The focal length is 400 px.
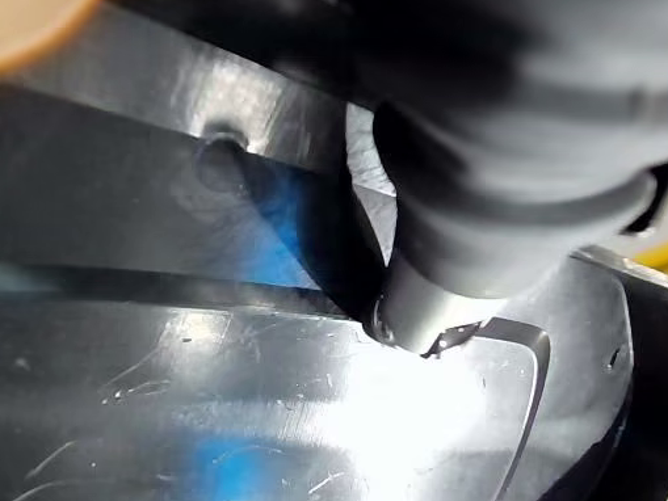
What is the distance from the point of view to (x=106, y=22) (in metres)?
0.10

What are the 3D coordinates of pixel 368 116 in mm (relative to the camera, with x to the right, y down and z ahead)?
(9, -37, 112)

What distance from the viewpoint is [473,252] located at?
74 millimetres

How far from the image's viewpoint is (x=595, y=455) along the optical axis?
7.35 inches

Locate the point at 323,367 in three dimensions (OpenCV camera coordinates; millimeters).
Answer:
(-3, 37, 123)

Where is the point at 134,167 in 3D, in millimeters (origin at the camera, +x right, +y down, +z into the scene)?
(-51, -21, 101)

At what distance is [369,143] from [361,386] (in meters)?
0.08

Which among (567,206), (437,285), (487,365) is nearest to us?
(567,206)

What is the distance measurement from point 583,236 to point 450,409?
99 millimetres

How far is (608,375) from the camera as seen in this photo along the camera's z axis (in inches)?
7.07

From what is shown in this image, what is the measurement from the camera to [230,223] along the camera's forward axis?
0.11 meters

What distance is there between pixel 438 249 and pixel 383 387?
7.1 centimetres

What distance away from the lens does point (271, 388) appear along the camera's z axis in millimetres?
119

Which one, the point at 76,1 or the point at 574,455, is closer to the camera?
the point at 76,1

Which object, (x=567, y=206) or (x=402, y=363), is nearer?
(x=567, y=206)

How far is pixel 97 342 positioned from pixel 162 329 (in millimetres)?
16

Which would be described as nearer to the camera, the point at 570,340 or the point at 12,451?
the point at 12,451

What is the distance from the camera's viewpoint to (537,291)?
5.98 inches

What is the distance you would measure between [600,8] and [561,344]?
15.0 cm

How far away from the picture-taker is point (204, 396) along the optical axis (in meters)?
0.11

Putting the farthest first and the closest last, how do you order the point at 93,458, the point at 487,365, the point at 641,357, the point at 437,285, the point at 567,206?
the point at 641,357
the point at 487,365
the point at 93,458
the point at 437,285
the point at 567,206

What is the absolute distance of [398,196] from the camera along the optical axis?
0.07m
